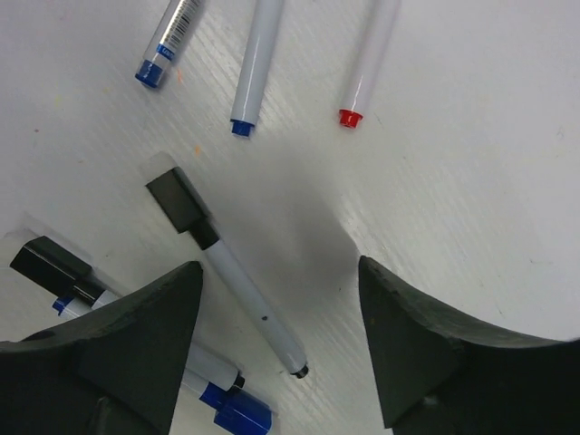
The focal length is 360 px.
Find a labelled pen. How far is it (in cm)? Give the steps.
Location: (172, 35)
Endpoints: (154, 33), (182, 46)
Size in the image = √((182 - 154)² + (46 - 33)²) = 31 px
Real size ≈ 1.1 cm
Distance = focal length · real size / size in the image = 360 · 1.1 / 31 = 12.8 cm
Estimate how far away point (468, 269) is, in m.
0.16
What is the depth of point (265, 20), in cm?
13.3
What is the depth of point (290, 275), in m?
0.15
